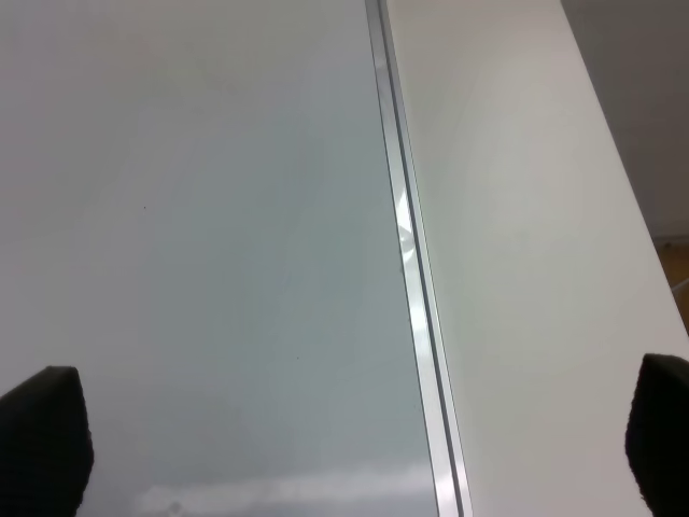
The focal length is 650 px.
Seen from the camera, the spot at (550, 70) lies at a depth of 57 cm.
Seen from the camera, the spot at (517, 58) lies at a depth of 58 cm.
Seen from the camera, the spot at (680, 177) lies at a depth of 106 cm.
